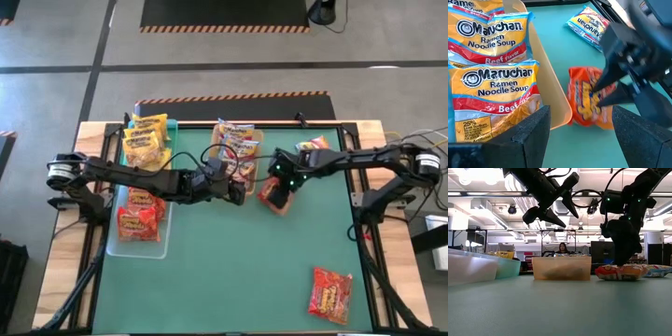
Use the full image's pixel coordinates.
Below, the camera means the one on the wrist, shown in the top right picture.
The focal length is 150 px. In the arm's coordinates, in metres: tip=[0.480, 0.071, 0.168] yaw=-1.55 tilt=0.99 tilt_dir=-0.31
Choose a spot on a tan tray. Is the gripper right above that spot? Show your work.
Tan tray: pixel (560, 109)
Going straight down, the gripper lands at: (528, 148)
Offset right in the image ~ 0.031 m
Offset up in the image ~ 0.052 m
Image right, in the arm's axes = (cos(yaw), sin(yaw)) = (cos(-1.55), sin(-1.55)) = (0.021, -1.000)
Image up, in the arm's axes = (-sin(yaw), cos(yaw)) = (1.000, 0.021)
Move = offset right * image right + offset up * image up = 0.031 * (0.021, -1.000) + 0.052 * (1.000, 0.021) = (0.053, -0.030) m
Goal = tip + move = (0.480, 0.071) + (0.053, -0.030) = (0.533, 0.041) m
Distance to move = sqrt(0.053**2 + (-0.030)**2) = 0.061 m
Lined up (within 0.02 m)? 0.061 >= 0.02, so no
